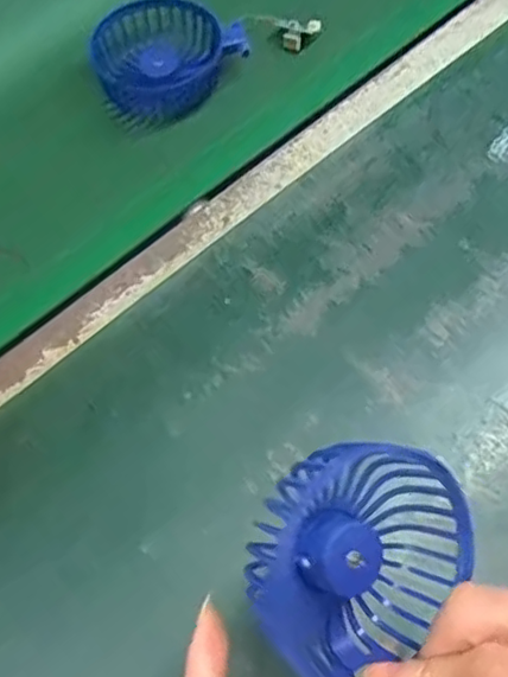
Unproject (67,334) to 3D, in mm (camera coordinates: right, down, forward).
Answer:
(-109, -2, 410)

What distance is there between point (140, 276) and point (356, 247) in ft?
0.429

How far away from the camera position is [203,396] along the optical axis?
388mm

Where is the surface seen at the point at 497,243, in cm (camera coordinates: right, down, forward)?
(14.6, -5.6, 43.8)

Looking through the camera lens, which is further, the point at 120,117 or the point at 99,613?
the point at 120,117

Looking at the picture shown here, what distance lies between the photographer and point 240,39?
1.630 ft

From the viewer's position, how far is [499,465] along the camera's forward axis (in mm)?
370

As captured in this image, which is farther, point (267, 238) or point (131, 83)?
point (131, 83)

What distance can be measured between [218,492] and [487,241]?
22.3 cm

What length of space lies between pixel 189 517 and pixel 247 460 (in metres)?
0.043

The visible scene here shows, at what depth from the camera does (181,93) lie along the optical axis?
49.5 cm

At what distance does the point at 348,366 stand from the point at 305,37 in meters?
0.265

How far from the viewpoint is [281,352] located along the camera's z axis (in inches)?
15.79

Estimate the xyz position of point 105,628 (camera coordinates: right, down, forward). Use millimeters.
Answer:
(-72, 140, 329)

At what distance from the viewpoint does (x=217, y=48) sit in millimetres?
495

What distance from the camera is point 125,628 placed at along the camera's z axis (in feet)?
1.082

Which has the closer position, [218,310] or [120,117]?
[218,310]

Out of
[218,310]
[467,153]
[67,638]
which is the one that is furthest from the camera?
[467,153]

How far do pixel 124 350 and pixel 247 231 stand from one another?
107mm

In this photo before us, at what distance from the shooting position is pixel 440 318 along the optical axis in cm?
41.1

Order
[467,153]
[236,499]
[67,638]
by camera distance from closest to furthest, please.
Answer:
[67,638]
[236,499]
[467,153]

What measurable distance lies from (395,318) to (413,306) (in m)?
0.014

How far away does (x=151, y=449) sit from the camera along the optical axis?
0.374m
